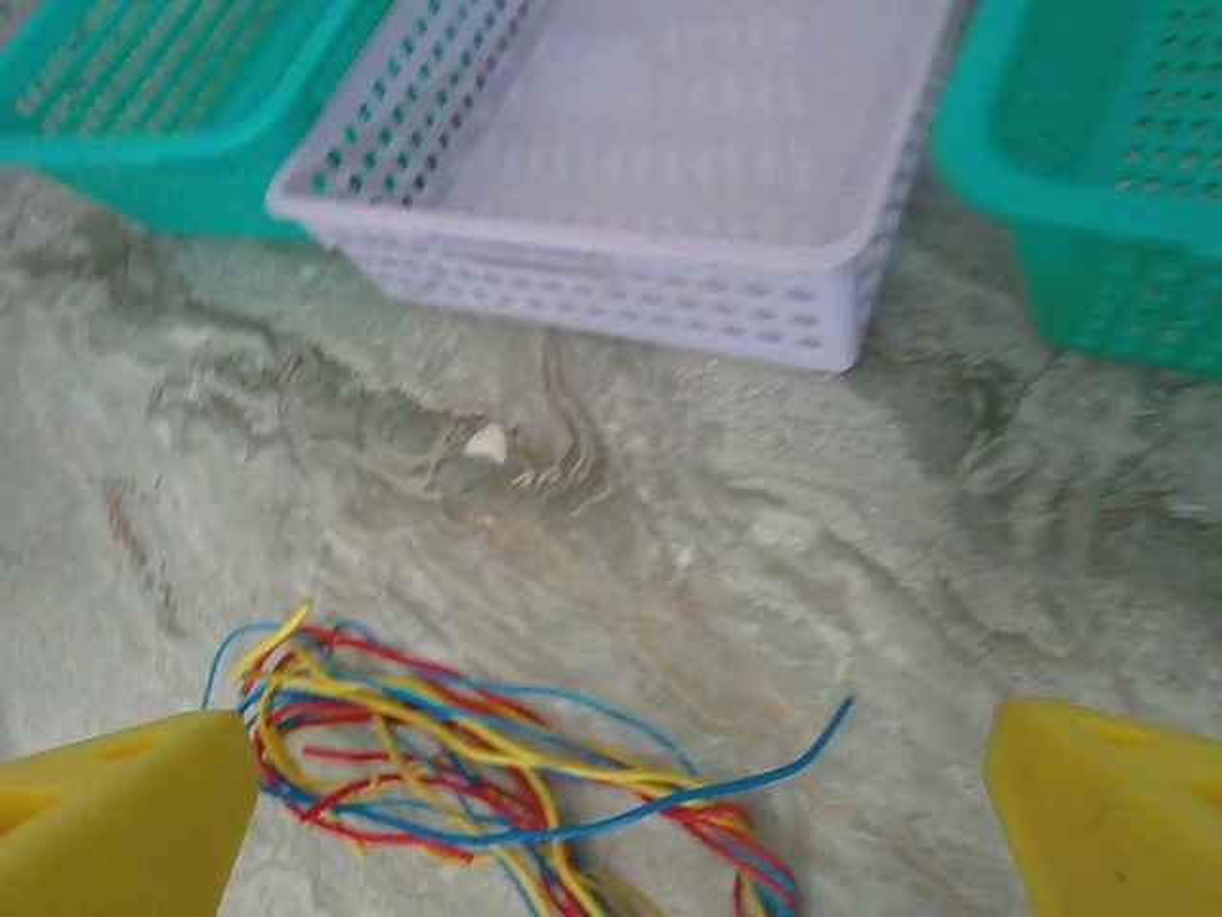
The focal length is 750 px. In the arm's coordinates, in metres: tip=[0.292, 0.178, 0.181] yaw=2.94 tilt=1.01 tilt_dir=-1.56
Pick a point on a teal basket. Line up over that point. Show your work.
Teal basket: at (1079, 115)
Spot straight below the gripper: (790, 830)
Offset right in the picture ≈ 0.138 m
Offset up in the picture ≈ 0.219 m
Picture right, in the arm's axes = (cos(yaw), sin(yaw)) = (cos(2.94), sin(2.94)) = (-0.980, 0.200)
Picture up, in the arm's axes = (-sin(yaw), cos(yaw)) = (-0.200, -0.980)
Move = offset right × picture right + offset up × picture up = 0.138 × (-0.980, 0.200) + 0.219 × (-0.200, -0.980) = (-0.179, -0.187) m
Target = tip + move = (0.292, 0.178) + (-0.179, -0.187) = (0.113, -0.009) m
Distance to move = √((-0.179)² + (-0.187)²) = 0.259 m
Lined up before the move (within 0.02 m)? 0.259 ≥ 0.02, so no
